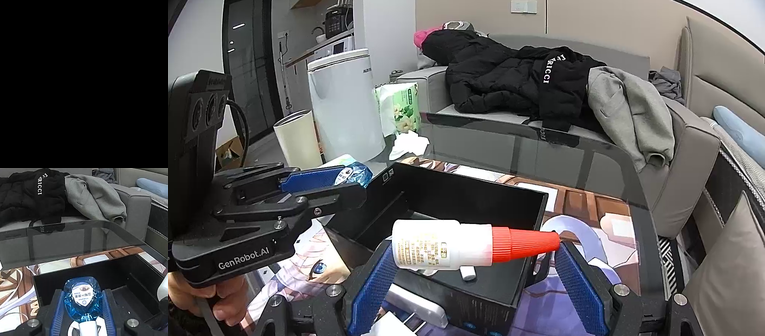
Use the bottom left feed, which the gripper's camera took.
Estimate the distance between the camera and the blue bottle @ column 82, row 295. 11 centimetres.
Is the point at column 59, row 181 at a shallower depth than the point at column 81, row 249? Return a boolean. False
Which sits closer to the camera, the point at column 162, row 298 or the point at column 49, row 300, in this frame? The point at column 162, row 298.
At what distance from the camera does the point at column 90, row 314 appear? 11 centimetres.
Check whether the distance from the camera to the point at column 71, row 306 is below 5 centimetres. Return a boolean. False
